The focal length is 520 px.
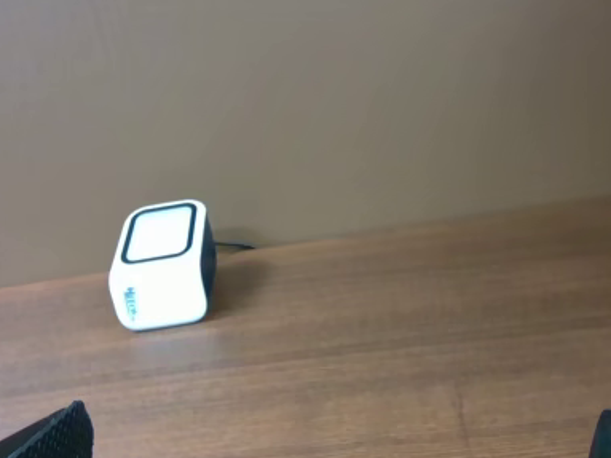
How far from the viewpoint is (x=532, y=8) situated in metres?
0.528

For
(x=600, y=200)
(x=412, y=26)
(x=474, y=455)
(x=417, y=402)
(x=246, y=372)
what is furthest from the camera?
(x=600, y=200)

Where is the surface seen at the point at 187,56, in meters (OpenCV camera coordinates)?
(-0.124, -0.183, 0.563)

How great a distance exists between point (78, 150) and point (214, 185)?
156 mm

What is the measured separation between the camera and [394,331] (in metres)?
0.438

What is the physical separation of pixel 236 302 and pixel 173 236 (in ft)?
0.300

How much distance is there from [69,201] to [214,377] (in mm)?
332

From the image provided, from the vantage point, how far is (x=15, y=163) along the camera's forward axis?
0.619m

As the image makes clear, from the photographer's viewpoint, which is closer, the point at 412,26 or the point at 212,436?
the point at 212,436

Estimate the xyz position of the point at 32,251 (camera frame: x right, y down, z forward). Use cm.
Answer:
(-33.7, 2.8, 66.3)

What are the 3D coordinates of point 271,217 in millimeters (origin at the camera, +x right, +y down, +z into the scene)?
(-39, -13, 632)

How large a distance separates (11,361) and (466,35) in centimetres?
56.1

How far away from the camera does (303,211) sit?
62.8cm

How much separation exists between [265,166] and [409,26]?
219mm

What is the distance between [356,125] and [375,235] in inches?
5.21

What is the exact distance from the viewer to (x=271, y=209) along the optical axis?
0.629 metres

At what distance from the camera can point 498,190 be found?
60.7cm

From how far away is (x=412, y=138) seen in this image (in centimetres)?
58.7

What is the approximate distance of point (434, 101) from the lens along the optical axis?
56.9 cm

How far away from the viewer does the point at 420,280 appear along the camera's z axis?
1.662 feet

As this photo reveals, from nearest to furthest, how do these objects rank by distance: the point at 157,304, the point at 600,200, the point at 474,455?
the point at 474,455 → the point at 157,304 → the point at 600,200

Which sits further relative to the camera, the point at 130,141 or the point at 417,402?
the point at 130,141
